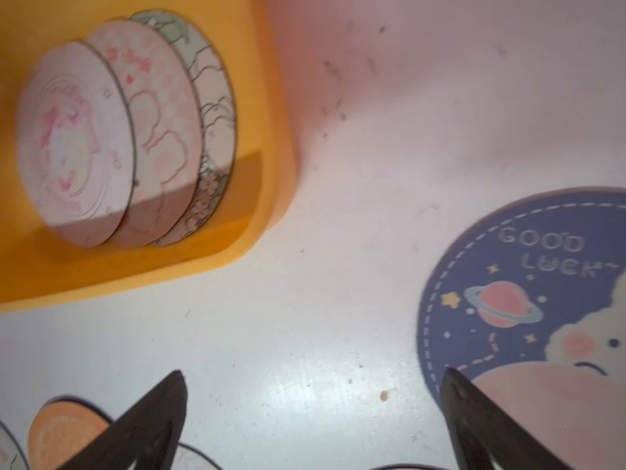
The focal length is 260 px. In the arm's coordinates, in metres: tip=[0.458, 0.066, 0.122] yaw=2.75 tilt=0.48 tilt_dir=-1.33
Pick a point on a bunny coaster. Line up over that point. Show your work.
Bunny coaster: at (561, 304)
Spot straight below the gripper: (362, 294)
Gap right in the picture ~ 0.123 m
Gap up in the picture ~ 0.006 m (measured in the arm's xy plane; from this camera angle, the point appears below the landing spot)
Picture right, in the arm's axes = (cos(yaw), sin(yaw)) = (cos(2.75), sin(2.75)) = (-0.924, 0.382)
Picture up, in the arm's axes = (-sin(yaw), cos(yaw)) = (-0.382, -0.924)
Move = gap right * picture right + gap up * picture up = 0.123 * (-0.924, 0.382) + 0.006 * (-0.382, -0.924) = (-0.116, 0.041) m
Goal = tip + move = (0.458, 0.066) + (-0.116, 0.041) = (0.342, 0.107) m
Length of the move = sqrt((-0.116)**2 + 0.041**2) = 0.123 m
Lined up before moving (within 0.02 m)? 0.123 >= 0.02, so no
